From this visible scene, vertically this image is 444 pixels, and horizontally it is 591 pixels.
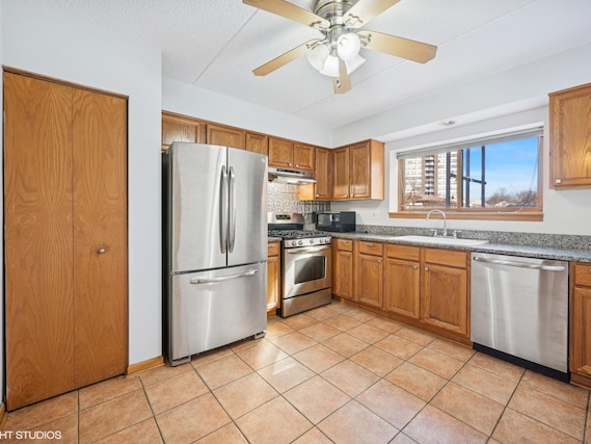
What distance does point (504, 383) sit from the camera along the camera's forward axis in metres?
1.93

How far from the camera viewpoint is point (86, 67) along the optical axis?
1985 mm

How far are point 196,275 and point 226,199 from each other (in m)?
0.68

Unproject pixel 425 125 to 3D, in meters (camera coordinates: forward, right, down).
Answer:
(3.12, 1.50, -1.11)

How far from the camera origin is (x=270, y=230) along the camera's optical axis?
12.7 ft

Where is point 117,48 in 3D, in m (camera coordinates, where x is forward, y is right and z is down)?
(2.10, -1.29, -1.27)

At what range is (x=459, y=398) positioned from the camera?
1.78 metres

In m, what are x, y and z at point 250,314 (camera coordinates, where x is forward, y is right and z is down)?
(2.64, -0.41, 0.87)

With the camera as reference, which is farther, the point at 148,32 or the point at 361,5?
the point at 148,32

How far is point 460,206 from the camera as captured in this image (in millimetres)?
3242

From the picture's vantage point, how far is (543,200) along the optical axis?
2.46m

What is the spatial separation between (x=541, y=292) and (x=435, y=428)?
133cm

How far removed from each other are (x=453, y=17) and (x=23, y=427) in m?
3.62

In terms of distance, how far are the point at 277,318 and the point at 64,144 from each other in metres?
2.50

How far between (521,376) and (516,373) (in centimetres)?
4

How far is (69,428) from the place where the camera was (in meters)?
1.64

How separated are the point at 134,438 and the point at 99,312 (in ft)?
2.96

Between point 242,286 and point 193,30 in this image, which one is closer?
point 193,30

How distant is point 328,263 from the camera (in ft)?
12.1

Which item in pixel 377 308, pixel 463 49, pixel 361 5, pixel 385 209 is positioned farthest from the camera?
pixel 385 209

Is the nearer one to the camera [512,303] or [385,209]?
[512,303]

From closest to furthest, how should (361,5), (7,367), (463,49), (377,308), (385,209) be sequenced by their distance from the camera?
(361,5) < (7,367) < (463,49) < (377,308) < (385,209)

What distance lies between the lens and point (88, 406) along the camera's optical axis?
1.83 metres
